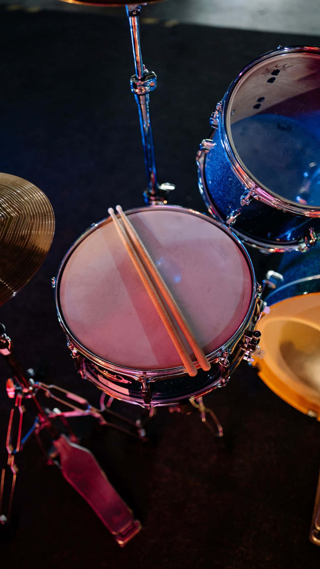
which farther the cymbal stand at pixel (143, 103) or the snare drum at pixel (132, 316):
The cymbal stand.
point-to-point distance the surface at (0, 255)–the cymbal stand at pixel (143, 103):
21 in.
the chrome drum hoop at pixel (157, 372) depth value:
38 in.
depth reading for the drumstick at pixel (154, 296):
39 in.
range to the pair of drumsticks at pixel (155, 294):
39 in.
lens-to-surface at (101, 290) distance:
41 in.
the surface at (36, 287) range from camera:
65 in.
the surface at (0, 255) compared to the surface at (254, 109), nearer:
The surface at (0, 255).
